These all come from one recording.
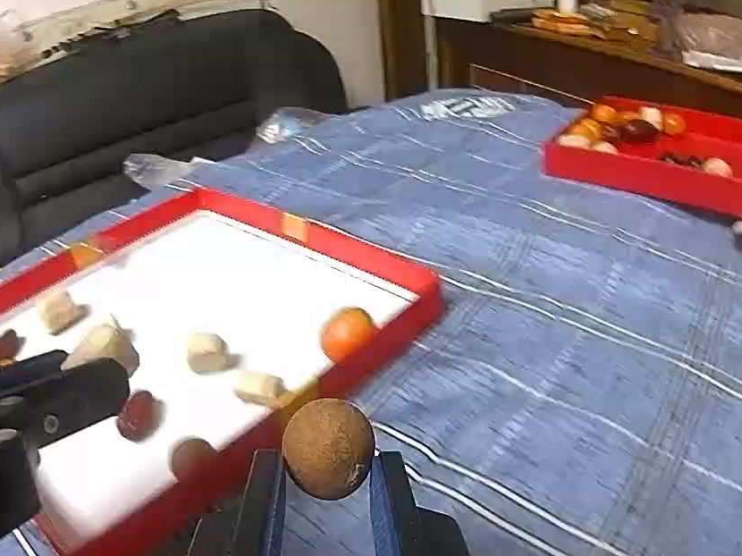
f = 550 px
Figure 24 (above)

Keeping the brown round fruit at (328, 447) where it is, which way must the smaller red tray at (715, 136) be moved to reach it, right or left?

Left

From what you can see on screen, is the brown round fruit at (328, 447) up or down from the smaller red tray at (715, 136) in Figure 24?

Down

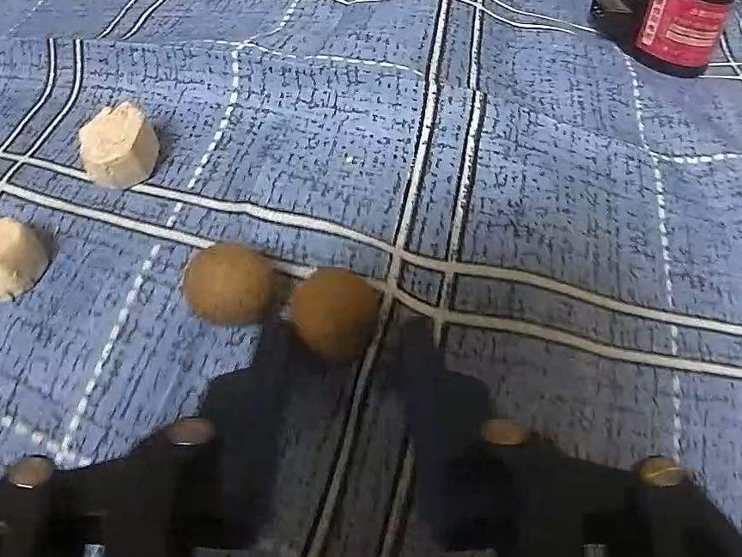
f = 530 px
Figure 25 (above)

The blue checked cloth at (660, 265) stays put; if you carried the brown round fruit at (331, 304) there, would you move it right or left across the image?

Right

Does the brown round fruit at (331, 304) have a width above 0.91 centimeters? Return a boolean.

True

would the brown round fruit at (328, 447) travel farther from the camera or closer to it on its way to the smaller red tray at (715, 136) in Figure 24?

Farther

